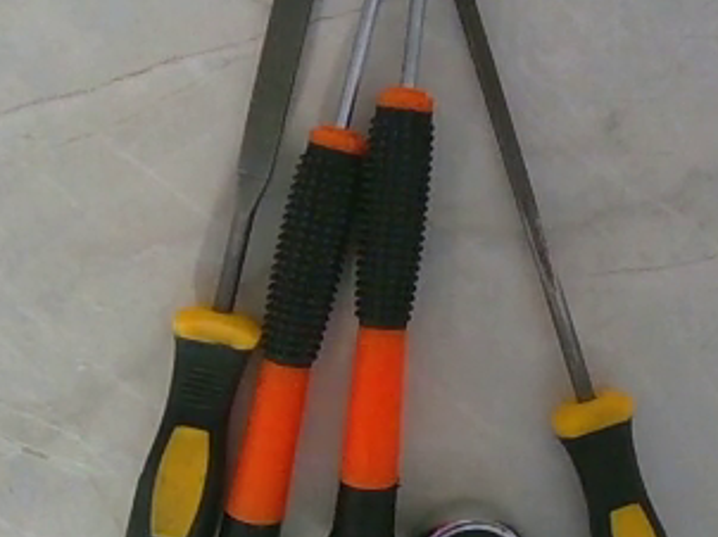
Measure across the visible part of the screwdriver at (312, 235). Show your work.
Real size ≈ 1.3 cm
Opposite edges: (281, 229), (348, 243)
Apparent size = √((348 − 281)² + (243 − 229)²) = 68 px
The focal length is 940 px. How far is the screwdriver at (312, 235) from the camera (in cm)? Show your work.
Distance = focal length × real size ÷ apparent size = 940 × 1.3 ÷ 68 = 18.0 cm
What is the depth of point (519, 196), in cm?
19.3
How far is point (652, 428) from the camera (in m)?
0.202
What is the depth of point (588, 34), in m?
0.191
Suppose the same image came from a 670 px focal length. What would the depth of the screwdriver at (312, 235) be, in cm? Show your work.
Distance = focal length × real size ÷ apparent size = 670 × 1.3 ÷ 68 = 12.8 cm
